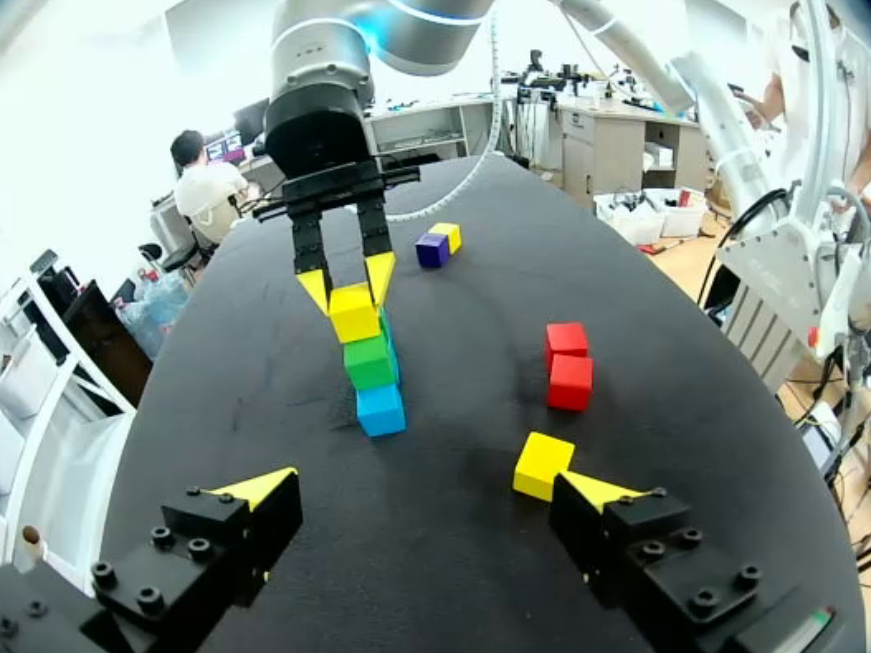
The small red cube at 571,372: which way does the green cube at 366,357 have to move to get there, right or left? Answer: right
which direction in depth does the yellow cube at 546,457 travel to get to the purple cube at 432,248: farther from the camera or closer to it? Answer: farther
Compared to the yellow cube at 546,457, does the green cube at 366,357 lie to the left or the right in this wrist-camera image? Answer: left
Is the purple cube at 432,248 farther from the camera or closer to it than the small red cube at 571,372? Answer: farther
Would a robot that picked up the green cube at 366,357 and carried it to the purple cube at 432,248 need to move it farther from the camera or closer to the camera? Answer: farther
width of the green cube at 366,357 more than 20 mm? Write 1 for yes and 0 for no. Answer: 1
